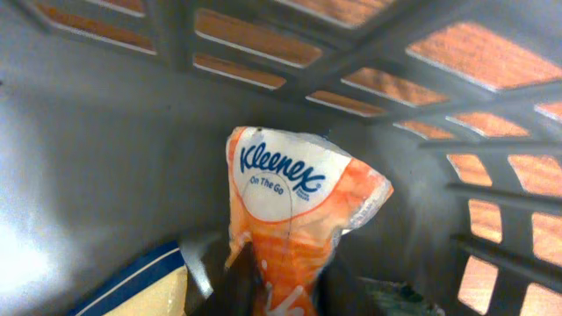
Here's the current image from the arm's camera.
Based on this photo, what's the distance between the point at (238, 283) and the point at (202, 290) (centimeters)? around 5.2 cm
i need the depth for the point at (238, 283)
Answer in centimeters. around 7.0 cm
The point at (202, 290) is how far from the camera (centimeters)? around 11.2 cm
Along the viewing direction, how far away is the point at (239, 270) (centimeters)? around 7.4 cm
Checking: how far is the point at (241, 264) from the point at (239, 270) (centimeters)? around 0.3 cm
